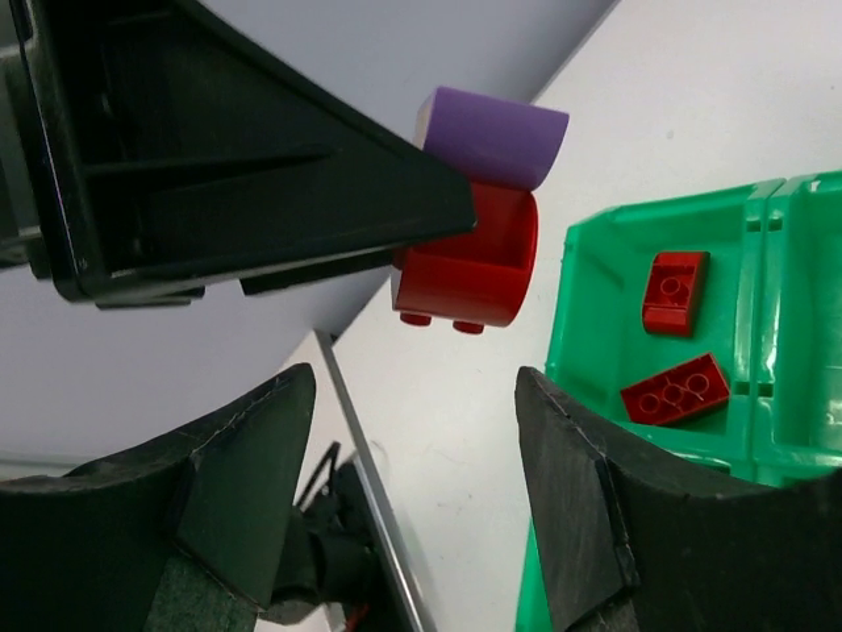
Q: In this image, how far are the gripper's fingertips from the red lego at (691, 389)?
A: 24.6 cm.
